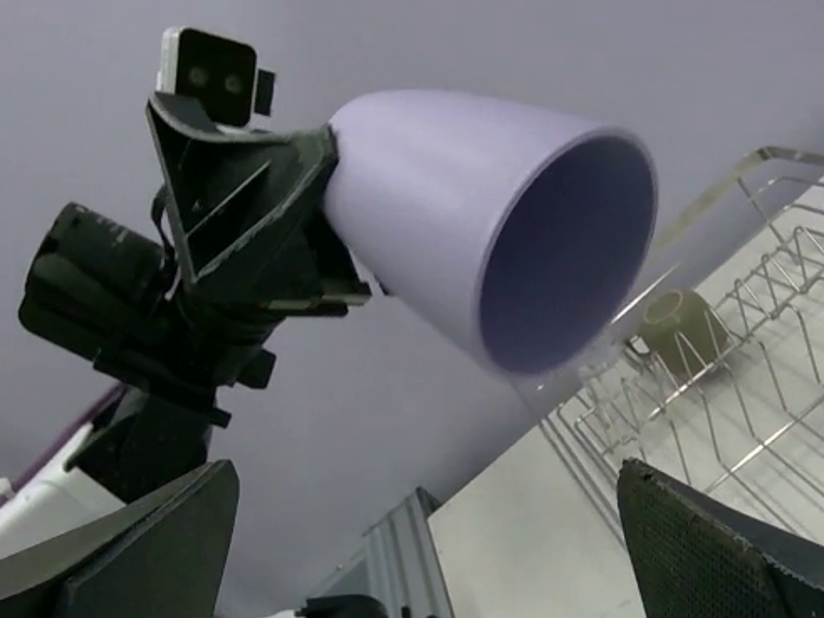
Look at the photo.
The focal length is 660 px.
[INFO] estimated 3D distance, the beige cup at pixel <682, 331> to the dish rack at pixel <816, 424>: 5.0 in.
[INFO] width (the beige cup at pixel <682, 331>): 3.1 in.
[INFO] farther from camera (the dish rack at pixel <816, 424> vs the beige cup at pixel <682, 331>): The beige cup.
